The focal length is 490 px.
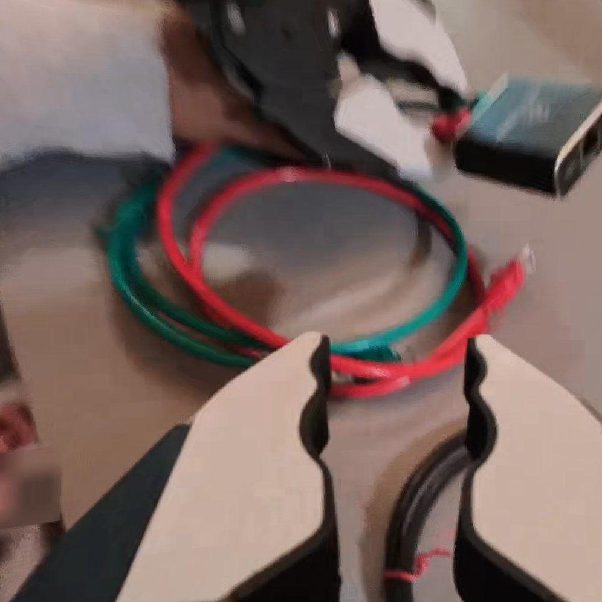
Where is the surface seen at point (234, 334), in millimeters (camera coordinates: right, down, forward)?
(-25, 16, 213)

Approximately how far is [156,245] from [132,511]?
19.1 centimetres

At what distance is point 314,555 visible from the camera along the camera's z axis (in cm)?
6.7

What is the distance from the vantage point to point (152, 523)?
7.6 cm

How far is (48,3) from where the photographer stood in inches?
9.35

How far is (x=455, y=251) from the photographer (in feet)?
0.866

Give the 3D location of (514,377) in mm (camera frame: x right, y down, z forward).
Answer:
(48, 17, 101)

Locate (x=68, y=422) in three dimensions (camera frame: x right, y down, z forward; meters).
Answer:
(-0.086, 0.049, 0.202)

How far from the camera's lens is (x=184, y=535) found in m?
0.073

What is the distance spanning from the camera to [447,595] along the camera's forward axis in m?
0.161

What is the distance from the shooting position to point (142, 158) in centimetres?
29.0

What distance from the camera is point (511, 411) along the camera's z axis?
9.0 centimetres

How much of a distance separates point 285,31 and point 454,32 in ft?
0.892

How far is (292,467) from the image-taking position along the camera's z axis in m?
0.083
